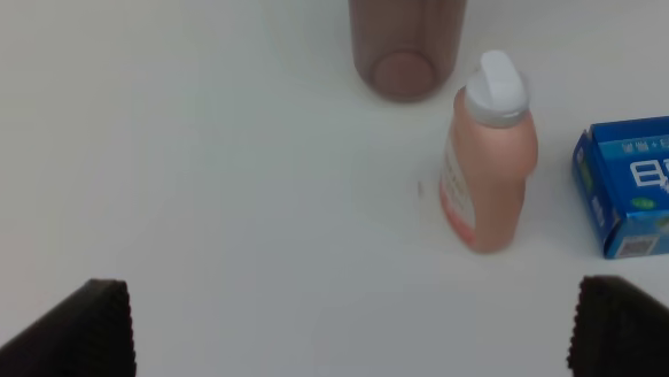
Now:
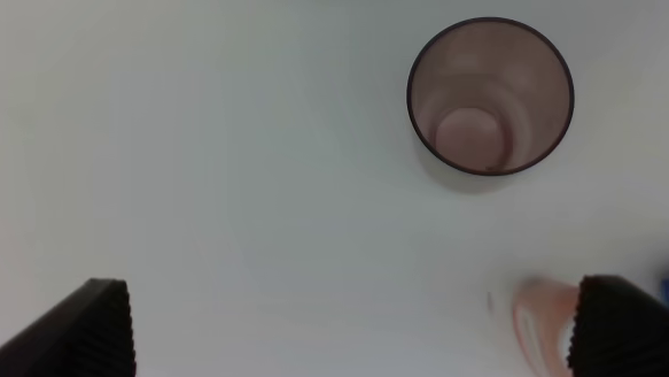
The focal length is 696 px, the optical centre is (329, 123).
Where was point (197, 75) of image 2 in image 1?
[168, 27]
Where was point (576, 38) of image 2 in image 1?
[488, 7]
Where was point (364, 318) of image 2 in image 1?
[304, 203]
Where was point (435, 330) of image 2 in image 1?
[370, 211]
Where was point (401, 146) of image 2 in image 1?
[342, 76]
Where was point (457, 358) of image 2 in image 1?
[391, 234]
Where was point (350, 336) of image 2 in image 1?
[290, 217]
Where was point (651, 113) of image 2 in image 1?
[553, 55]
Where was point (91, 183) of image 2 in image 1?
[59, 100]
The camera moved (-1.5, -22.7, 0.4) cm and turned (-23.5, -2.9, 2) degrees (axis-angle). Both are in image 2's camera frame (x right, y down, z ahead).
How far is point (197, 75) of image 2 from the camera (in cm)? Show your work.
Same point in image 1: (168, 27)
Lens distortion: small
With the camera's turn undone = (168, 27) rotated by (23.5, 2.9, -2) degrees = (174, -291)
Parallax in y = -291 - 75 = -366 px
Pixels from centre = -291 - 123 = -414 px
Depth = (focal length * move down - pixels from centre * move ahead) / parallax = (696 * (-22.7) - (-414) * 0.4) / (-366) = (-15799.2 - (-165.6)) / (-366) = -15633.6 / (-366) = 42.7 cm
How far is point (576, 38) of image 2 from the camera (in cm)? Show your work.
Same point in image 1: (488, 7)
Lens distortion: small
With the camera's turn undone = (488, 7) rotated by (23.5, 2.9, -2) degrees = (548, -341)
Parallax in y = -341 - 38 = -379 px
Pixels from centre = -341 - 123 = -464 px
Depth = (focal length * move down - pixels from centre * move ahead) / parallax = (696 * (-22.7) - (-464) * 0.4) / (-379) = (-15799.2 - (-185.6)) / (-379) = -15613.6 / (-379) = 41.2 cm
